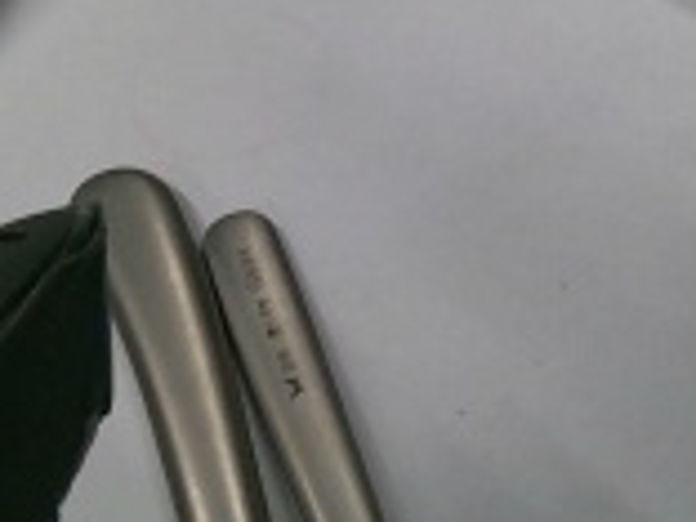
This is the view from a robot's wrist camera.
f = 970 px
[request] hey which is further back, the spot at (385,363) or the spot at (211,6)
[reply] spot at (211,6)
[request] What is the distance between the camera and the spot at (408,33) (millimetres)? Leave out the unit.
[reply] 186
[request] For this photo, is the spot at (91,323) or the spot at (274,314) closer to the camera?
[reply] spot at (91,323)
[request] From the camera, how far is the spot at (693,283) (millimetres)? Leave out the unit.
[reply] 147
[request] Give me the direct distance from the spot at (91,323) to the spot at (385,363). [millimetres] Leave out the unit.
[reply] 68
